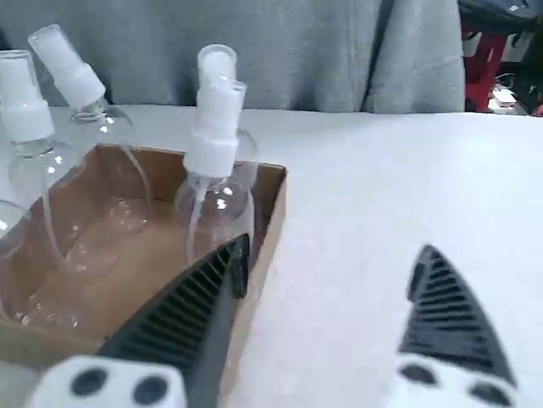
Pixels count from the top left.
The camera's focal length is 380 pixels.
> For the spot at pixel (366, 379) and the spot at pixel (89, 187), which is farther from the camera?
the spot at pixel (89, 187)
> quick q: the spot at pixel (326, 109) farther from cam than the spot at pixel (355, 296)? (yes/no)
yes
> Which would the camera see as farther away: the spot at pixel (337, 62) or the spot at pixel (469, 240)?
the spot at pixel (337, 62)
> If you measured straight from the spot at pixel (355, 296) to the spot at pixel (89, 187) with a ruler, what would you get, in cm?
21.0 cm
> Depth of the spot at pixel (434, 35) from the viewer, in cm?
37.2 cm
